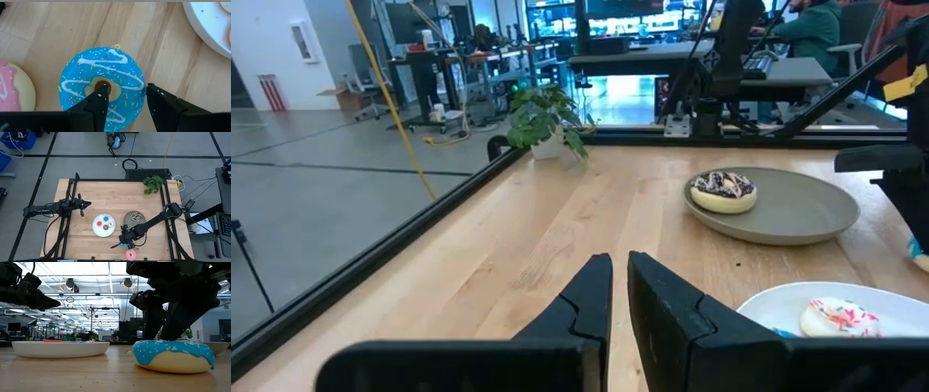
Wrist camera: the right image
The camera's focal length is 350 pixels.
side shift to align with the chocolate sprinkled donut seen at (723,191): right by 6.3 in
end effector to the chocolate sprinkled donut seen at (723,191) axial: 12.4 in
